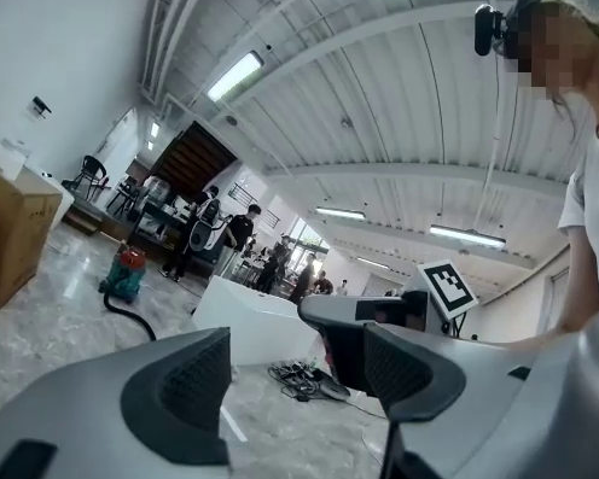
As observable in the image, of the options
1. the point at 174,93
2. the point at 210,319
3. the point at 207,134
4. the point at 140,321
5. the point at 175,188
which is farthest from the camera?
the point at 175,188

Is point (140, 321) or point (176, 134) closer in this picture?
point (140, 321)

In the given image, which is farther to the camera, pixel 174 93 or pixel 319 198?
pixel 319 198

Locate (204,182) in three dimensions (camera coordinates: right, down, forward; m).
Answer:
(-2.577, -1.551, 4.534)

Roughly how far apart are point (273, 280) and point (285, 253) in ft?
2.215

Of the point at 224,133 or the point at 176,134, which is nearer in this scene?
the point at 224,133

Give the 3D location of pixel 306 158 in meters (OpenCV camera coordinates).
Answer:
(0.122, -1.466, 3.147)

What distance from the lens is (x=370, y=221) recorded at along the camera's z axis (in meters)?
4.166

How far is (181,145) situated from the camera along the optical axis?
11.578ft

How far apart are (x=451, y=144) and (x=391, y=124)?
690mm

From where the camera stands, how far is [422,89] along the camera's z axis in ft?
3.954

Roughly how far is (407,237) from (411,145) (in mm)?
2266

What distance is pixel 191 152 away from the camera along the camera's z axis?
3.737 metres

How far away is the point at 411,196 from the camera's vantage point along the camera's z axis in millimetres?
2650

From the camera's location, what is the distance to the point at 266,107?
2.339 meters

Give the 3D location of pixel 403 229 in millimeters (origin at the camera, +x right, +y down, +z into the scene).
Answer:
(2271, -210, 3673)

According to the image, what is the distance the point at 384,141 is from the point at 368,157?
0.399 meters

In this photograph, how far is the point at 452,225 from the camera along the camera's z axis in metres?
2.648

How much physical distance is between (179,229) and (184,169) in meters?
2.409

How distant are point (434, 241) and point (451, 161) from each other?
1.992 metres

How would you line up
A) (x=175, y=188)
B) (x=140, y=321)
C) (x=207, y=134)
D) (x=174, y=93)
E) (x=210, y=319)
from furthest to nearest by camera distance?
(x=175, y=188), (x=207, y=134), (x=174, y=93), (x=210, y=319), (x=140, y=321)

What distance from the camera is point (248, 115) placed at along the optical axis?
104.02 inches

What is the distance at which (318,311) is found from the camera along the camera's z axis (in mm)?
153
